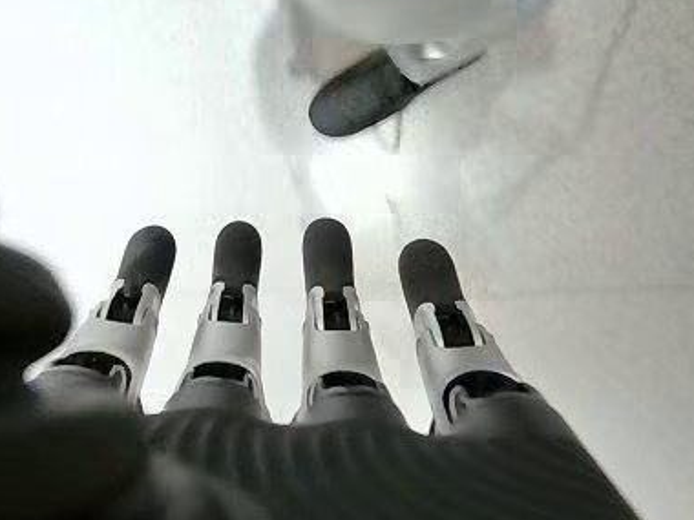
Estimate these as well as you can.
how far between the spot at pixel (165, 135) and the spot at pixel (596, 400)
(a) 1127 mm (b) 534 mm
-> (b)
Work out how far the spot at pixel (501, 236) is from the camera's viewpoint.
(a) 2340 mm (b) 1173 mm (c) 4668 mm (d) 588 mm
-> (d)
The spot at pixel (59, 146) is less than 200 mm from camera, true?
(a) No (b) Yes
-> (a)
